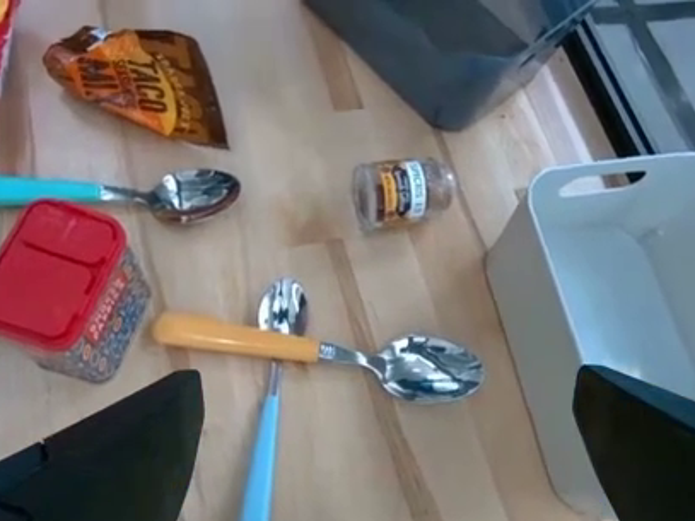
Is the red-lidded shaker located at (65, 286) located left or right of the gripper in the camera view? left
Across the image, toward the red-lidded shaker located at (65, 286), which way does the white bin located at (646, 308) need to go? Left or right? left
to bring the white bin located at (646, 308) to the red-lidded shaker located at (65, 286), closer to camera or farther from camera? closer
